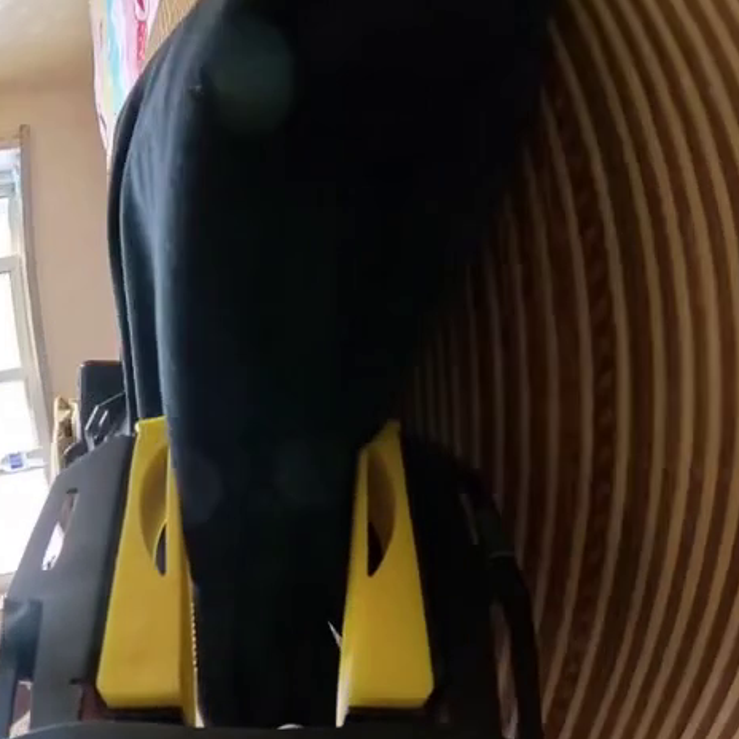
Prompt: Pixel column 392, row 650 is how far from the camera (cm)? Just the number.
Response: 6.3

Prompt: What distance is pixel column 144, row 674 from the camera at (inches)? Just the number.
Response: 2.0

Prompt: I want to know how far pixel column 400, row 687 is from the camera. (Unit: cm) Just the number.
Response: 5.7

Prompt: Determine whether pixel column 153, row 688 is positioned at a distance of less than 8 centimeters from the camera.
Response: Yep

